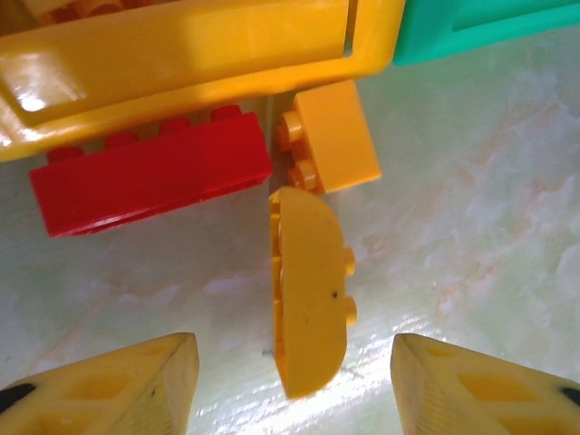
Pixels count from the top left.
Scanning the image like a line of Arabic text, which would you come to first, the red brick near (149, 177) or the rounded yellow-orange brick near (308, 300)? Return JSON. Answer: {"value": "the rounded yellow-orange brick"}
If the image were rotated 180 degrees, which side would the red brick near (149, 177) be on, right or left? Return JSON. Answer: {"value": "right"}
